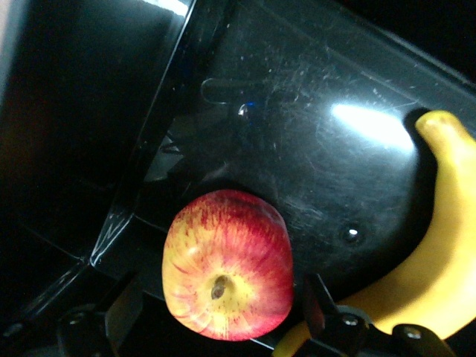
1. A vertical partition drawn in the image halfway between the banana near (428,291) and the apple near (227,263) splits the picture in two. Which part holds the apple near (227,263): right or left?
left
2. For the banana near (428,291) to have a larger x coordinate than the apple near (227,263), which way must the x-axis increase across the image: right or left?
right
